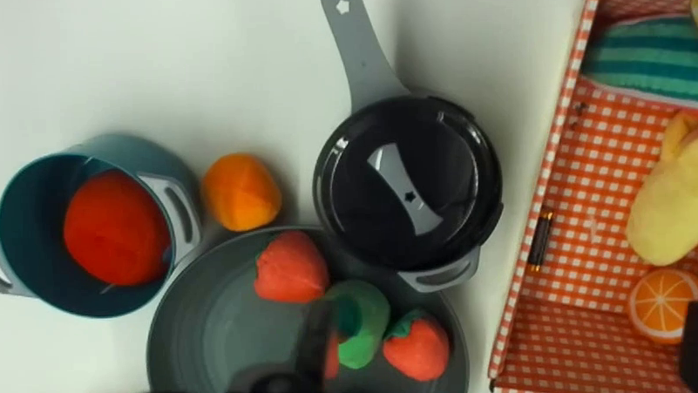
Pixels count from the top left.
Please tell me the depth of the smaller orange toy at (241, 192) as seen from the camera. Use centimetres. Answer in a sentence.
The smaller orange toy at (241, 192) has a depth from the camera of 44.6 centimetres.
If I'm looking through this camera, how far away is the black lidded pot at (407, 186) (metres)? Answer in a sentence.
From where the picture was taken, the black lidded pot at (407, 186) is about 0.377 metres away.
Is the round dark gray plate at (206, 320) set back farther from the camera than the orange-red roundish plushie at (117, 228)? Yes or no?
yes
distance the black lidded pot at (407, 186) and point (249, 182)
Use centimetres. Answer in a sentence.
The distance of the black lidded pot at (407, 186) from point (249, 182) is about 12.5 centimetres.
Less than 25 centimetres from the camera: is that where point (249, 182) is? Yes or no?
no
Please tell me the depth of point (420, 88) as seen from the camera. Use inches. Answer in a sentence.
The z-distance from the camera to point (420, 88) is 17.8 inches.
